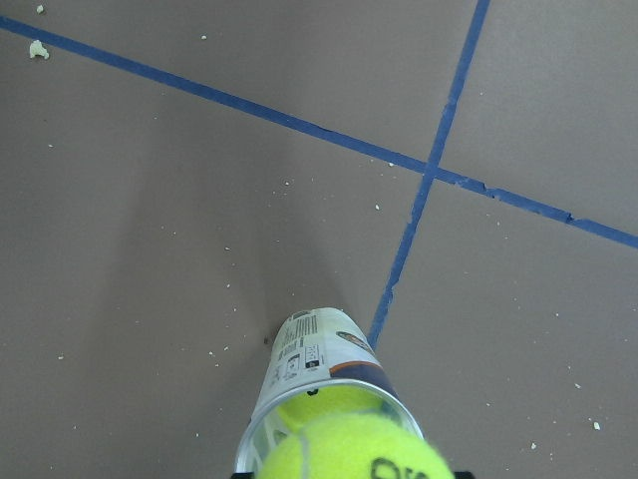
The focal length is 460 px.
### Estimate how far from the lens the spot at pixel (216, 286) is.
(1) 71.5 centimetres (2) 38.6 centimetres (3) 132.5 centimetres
2

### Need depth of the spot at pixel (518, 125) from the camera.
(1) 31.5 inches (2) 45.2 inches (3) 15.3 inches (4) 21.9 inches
3

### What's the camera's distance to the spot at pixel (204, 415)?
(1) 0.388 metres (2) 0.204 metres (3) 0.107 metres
1

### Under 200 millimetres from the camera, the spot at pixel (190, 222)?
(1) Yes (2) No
2

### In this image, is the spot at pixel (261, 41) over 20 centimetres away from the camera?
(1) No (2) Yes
2

